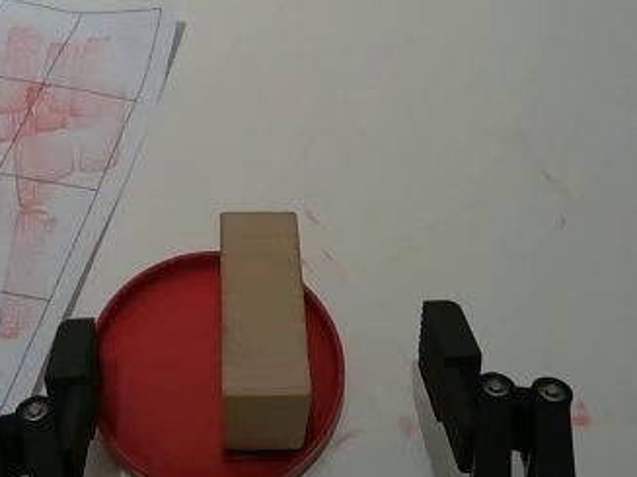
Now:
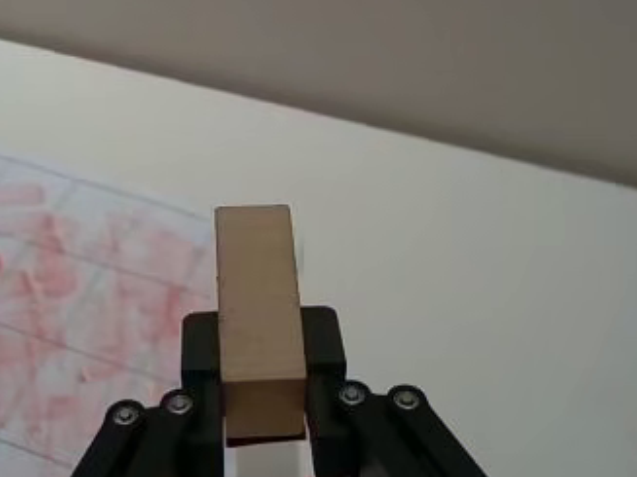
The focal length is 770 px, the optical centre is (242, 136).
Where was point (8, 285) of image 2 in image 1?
out of view
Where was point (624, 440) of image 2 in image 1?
[531, 182]
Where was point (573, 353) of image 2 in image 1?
[477, 103]
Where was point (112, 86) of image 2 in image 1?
out of view
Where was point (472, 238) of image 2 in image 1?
[366, 1]
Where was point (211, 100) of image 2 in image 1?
out of view
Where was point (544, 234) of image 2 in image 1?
out of view
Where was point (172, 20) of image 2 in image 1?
out of view
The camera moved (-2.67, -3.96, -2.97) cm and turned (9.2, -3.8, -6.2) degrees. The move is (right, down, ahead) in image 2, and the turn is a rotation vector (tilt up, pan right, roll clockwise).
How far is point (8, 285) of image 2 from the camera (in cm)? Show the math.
Same point in image 1: out of view, so can't triangulate
Depth ≈ 28.8 cm
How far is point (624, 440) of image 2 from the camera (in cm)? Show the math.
Same point in image 1: (531, 182)
Lens distortion: small
With the camera's turn undone = (531, 182) rotated by (-9.2, 3.8, 6.2) degrees = (586, 347)
Parallax in y = 347 - 440 = -93 px
Pixels from centre = 347 - 136 = 211 px
Depth = (focal length · move down - pixels from centre · move ahead) / parallax = (770 · (-3.96) - 211 · (-2.97)) / (-93) = (-3049.2 - (-626.67)) / (-93) = -2422.53 / (-93) = 26.0 cm
